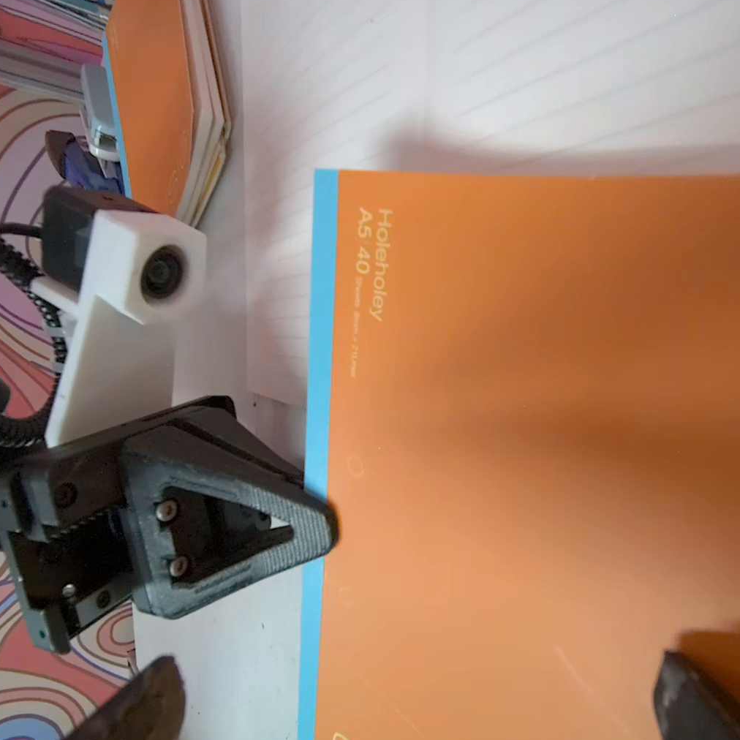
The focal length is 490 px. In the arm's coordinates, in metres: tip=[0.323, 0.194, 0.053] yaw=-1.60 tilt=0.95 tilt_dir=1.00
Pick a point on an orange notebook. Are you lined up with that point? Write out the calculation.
Orange notebook: pixel (674, 409)
Where the gripper would land if lowered straight down: (550, 625)
Error right in the image ~ 0.030 m
Error up in the image ~ 0.051 m
Image right, in the arm's axes = (cos(yaw), sin(yaw)) = (cos(-1.60), sin(-1.60)) = (-0.029, -1.000)
Image up, in the arm's axes = (-sin(yaw), cos(yaw)) = (1.000, -0.029)
Move = error right * image right + error up * image up = 0.030 * (-0.029, -1.000) + 0.051 * (1.000, -0.029) = (0.050, -0.031) m
Goal = tip + move = (0.323, 0.194) + (0.050, -0.031) = (0.373, 0.163) m
Length of the move = sqrt(0.050**2 + (-0.031)**2) = 0.059 m
Lined up (within 0.02 m)? 0.059 >= 0.02, so no
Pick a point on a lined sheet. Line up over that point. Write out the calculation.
Lined sheet: pixel (635, 70)
Where the gripper would land if lowered straight down: (550, 625)
Error right in the image ~ 0.022 m
Error up in the image ~ 0.113 m
Image right, in the arm's axes = (cos(yaw), sin(yaw)) = (cos(-1.60), sin(-1.60)) = (-0.029, -1.000)
Image up, in the arm's axes = (-sin(yaw), cos(yaw)) = (1.000, -0.029)
Move = error right * image right + error up * image up = 0.022 * (-0.029, -1.000) + 0.113 * (1.000, -0.029) = (0.112, -0.025) m
Goal = tip + move = (0.323, 0.194) + (0.112, -0.025) = (0.435, 0.169) m
Length of the move = sqrt(0.112**2 + (-0.025)**2) = 0.115 m
Lined up before the move (within 0.02 m)? 0.115 >= 0.02, so no
